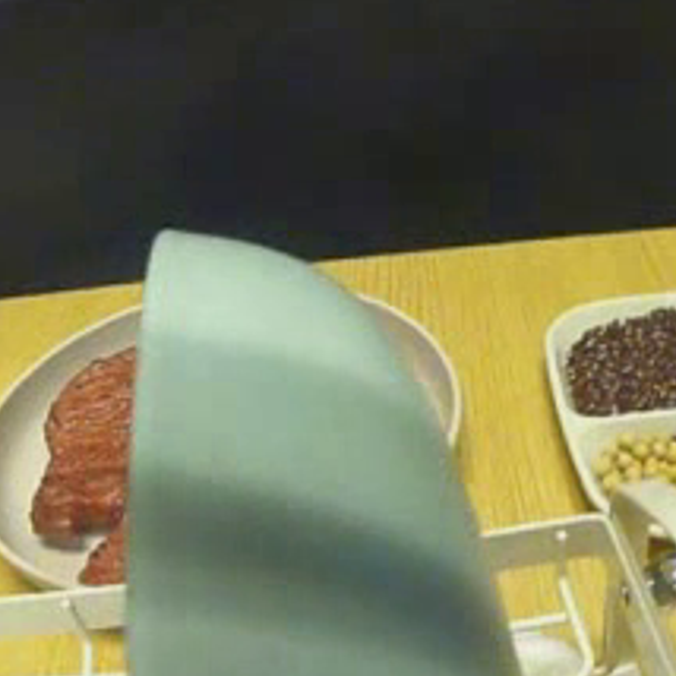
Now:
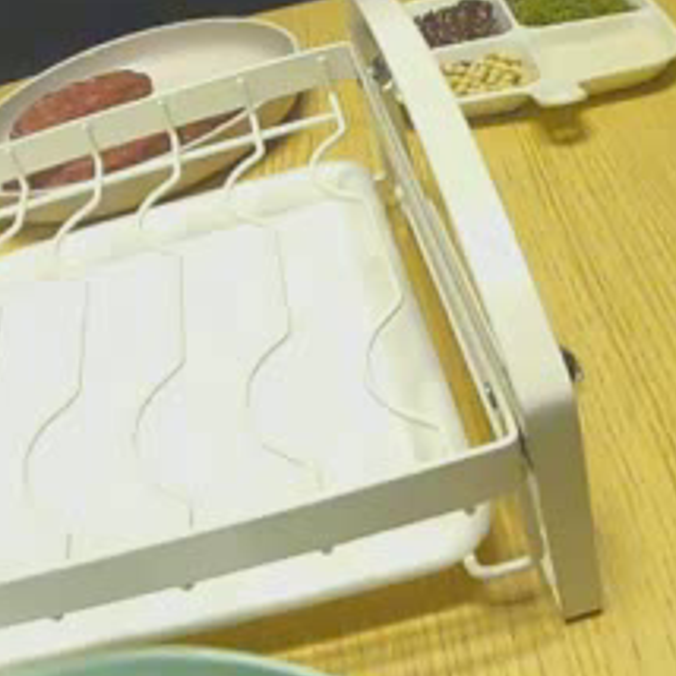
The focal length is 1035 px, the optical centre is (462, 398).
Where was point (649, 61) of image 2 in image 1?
out of view
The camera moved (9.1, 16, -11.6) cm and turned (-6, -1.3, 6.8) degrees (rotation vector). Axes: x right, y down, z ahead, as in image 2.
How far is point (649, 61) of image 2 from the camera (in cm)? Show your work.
Match in image 1: out of view, so can't triangulate
Depth by eye ≈ 47.6 cm
